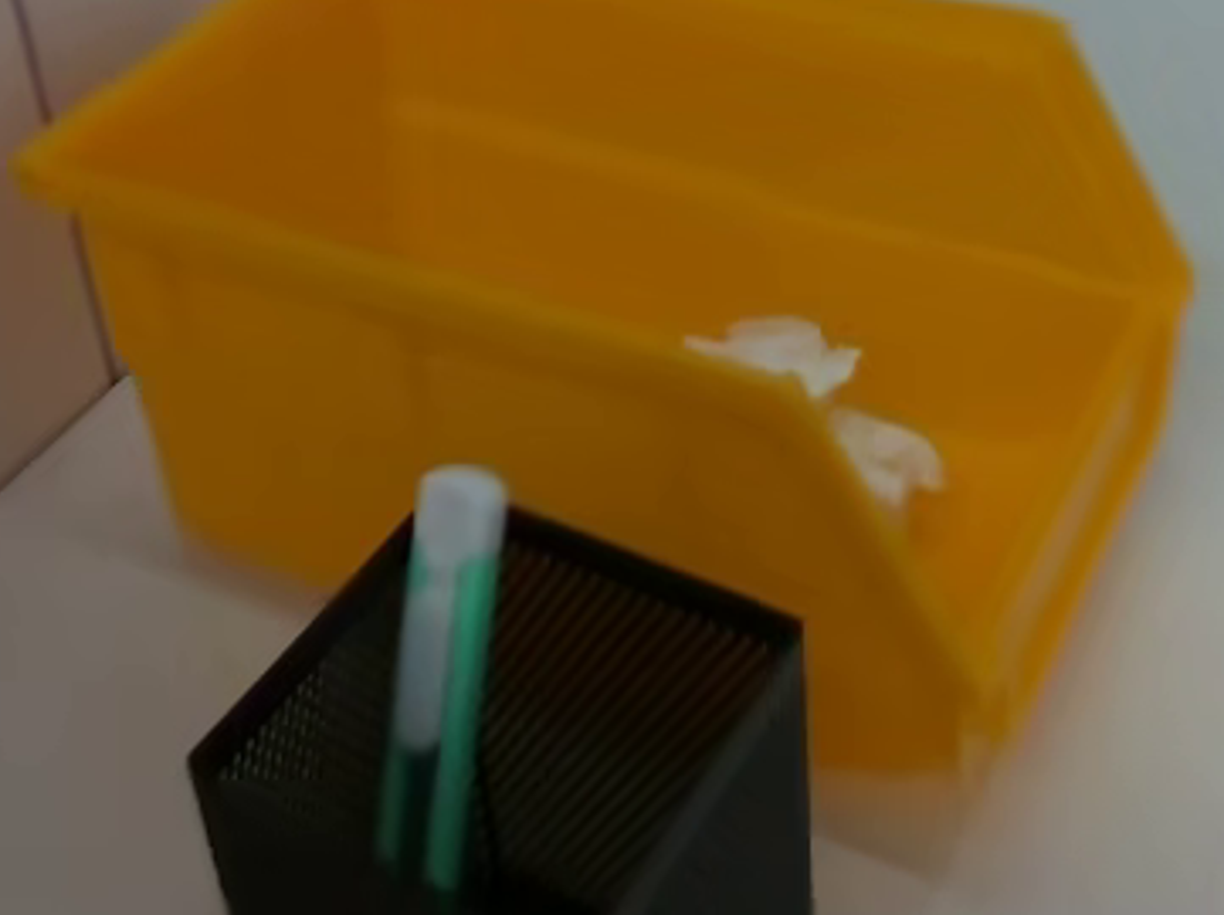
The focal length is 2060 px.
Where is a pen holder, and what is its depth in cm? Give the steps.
Position in the image: (703, 703)
Edges: (191, 759), (805, 759)
Span in the image = 805 − 191 = 614 px
Physical span ≈ 9.7 cm
Distance = focal length × physical span / span in the image = 2060 × 9.7 / 614 = 32.5 cm
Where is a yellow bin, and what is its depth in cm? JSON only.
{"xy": [418, 208], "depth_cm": 56.0}
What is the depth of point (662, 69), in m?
0.498
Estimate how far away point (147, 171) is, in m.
0.465
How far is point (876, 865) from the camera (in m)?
0.413
